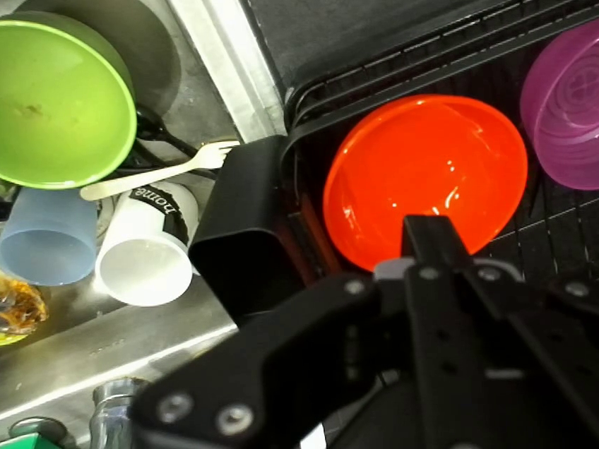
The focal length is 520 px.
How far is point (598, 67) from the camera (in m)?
0.368
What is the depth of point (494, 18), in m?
0.334
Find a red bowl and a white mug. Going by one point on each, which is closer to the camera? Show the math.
Red bowl: at (431, 157), depth ≈ 38.6 cm
White mug: at (143, 266), depth ≈ 51.6 cm
Comparison: 38.6 < 51.6
Closer to the camera: red bowl
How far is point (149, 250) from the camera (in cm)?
51.6
